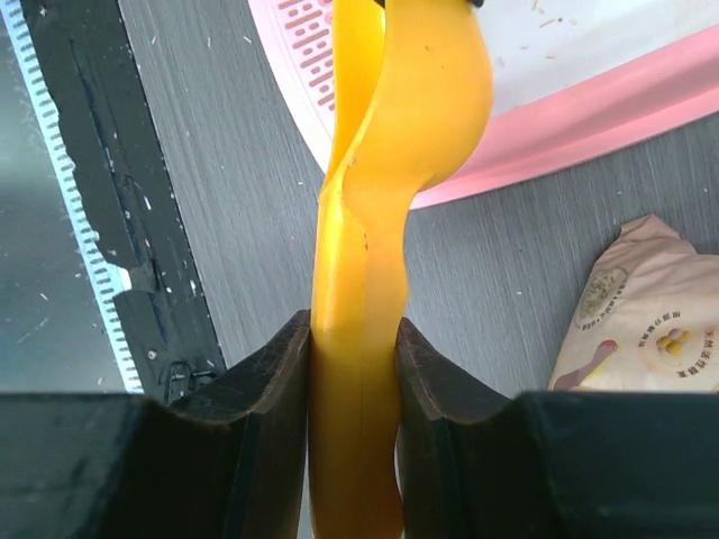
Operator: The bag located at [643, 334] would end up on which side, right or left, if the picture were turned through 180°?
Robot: left
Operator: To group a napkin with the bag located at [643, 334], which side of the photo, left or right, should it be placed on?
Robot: right
